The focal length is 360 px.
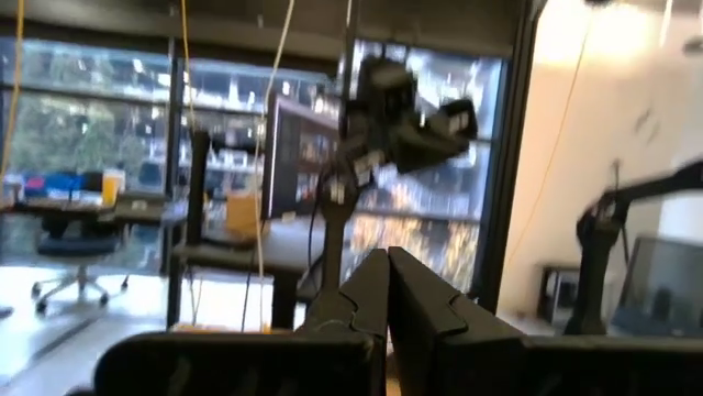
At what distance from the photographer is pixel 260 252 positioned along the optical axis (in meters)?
1.126

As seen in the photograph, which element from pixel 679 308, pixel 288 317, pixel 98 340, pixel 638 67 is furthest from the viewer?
pixel 638 67

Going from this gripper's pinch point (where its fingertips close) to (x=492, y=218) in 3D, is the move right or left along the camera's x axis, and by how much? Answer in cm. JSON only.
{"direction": "right", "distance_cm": 29.2}

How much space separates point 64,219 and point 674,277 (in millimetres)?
4119

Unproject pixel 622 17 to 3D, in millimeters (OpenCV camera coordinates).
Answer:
(2353, -1623, 3093)

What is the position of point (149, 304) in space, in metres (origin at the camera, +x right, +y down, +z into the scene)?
(-1.665, 0.831, 2.866)

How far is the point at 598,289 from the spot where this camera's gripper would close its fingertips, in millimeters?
927

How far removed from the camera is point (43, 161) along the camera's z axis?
129.35 inches

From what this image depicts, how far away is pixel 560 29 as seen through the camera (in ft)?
10.194

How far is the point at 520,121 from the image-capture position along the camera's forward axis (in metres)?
0.746

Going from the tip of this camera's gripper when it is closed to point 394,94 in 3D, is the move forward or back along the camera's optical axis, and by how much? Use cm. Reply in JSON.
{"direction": "forward", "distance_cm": 32.3}

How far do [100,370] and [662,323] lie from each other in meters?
3.564

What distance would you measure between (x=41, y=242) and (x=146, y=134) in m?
1.251

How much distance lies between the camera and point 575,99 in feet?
10.460

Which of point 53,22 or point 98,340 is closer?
point 98,340

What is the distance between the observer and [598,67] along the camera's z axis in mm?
3151

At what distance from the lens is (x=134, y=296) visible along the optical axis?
116.72 inches

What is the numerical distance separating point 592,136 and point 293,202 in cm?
326.5

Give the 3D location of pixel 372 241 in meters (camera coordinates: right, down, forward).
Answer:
(0.183, 0.401, 3.612)

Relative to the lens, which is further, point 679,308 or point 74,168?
point 74,168

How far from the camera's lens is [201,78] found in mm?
3308

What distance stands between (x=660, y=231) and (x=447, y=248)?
1.779 meters

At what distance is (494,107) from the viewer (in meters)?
3.558

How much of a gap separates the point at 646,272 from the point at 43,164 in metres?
5.429

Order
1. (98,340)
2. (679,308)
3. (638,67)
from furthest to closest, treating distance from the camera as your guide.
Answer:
1. (638,67)
2. (679,308)
3. (98,340)

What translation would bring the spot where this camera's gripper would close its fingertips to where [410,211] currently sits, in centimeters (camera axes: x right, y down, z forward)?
(55.1, 8.1, 349.8)

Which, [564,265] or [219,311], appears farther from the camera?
[564,265]
